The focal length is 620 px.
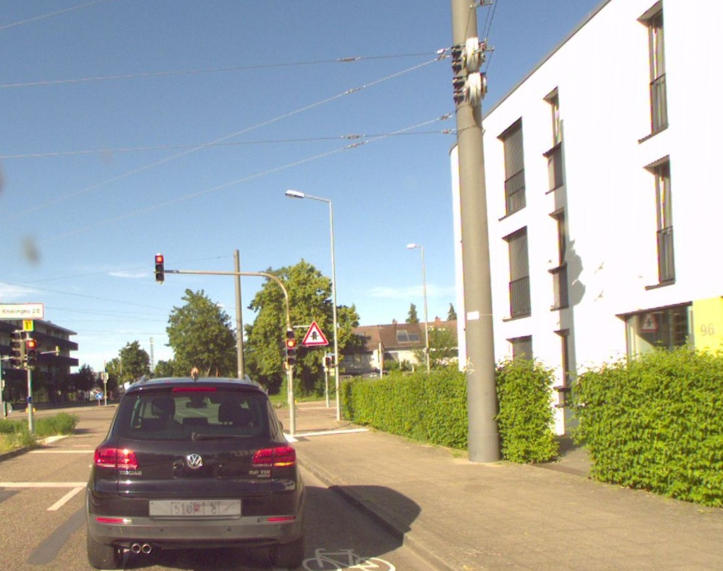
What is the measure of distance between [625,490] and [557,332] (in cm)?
890

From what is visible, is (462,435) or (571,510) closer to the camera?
(571,510)

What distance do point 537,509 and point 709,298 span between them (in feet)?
22.7

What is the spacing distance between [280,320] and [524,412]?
42129 millimetres

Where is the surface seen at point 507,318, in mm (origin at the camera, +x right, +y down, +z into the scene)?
(3790, 1005, 19103)

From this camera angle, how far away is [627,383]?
852 centimetres

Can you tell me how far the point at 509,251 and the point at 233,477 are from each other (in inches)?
628

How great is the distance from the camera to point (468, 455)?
11806 millimetres

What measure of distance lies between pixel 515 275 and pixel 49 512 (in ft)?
49.3

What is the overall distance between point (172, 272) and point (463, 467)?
1197cm

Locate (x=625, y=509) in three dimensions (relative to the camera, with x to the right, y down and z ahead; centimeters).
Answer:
(264, 233, 713)

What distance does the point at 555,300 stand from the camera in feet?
55.8

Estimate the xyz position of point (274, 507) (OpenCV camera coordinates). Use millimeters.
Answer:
(-672, 1678, 4627)

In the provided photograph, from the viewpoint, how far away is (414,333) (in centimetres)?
7689

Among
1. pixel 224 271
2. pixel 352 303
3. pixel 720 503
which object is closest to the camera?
pixel 720 503

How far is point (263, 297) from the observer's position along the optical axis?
5056 cm

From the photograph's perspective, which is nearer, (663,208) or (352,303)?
(663,208)

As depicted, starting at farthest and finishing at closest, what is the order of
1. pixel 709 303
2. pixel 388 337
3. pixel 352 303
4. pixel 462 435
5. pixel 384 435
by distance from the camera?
pixel 388 337
pixel 352 303
pixel 384 435
pixel 462 435
pixel 709 303

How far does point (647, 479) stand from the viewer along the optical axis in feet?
27.6

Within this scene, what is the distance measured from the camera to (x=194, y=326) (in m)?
63.8

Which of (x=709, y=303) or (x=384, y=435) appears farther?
(x=384, y=435)

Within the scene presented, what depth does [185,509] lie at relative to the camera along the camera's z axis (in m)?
4.30

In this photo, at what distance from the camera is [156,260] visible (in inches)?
741
